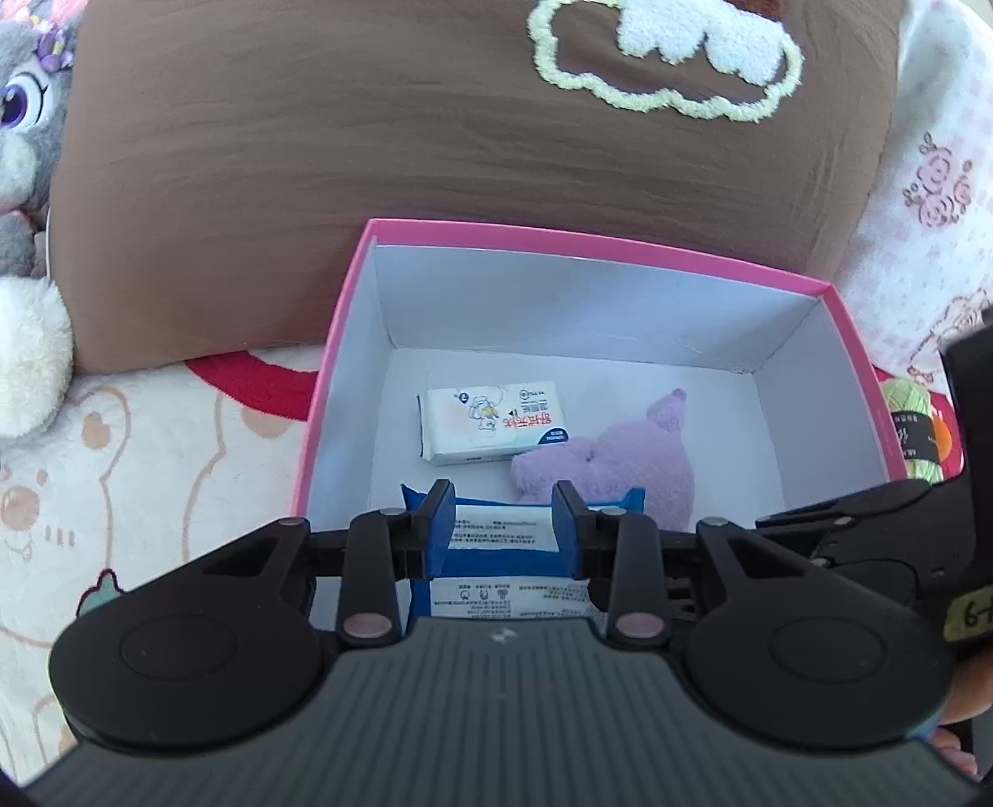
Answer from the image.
Tell me whether the big brown pillow at (311, 156) is left or right of the pink box at (558, 239) in the image.
Left.
Given a maximum jaw aperture of 10cm, is the white tissue pack at (491, 426) too wide to be grasped between the jaws?
No.
With the white tissue pack at (491, 426) as the goal, is the required motion of the big brown pillow at (311, 156) to the left or to the right in the image?
Right.
Moving the big brown pillow at (311, 156) toward the purple plush toy at (633, 460): is that a move to the left or to the right in this view?
Right.
Does the pink box at (558, 239) need to move down or up in the image so that it reaches the white tissue pack at (491, 426)?
Down.
For reaching the purple plush toy at (633, 460), does the big brown pillow at (311, 156) go up or down in the picture?
Down.
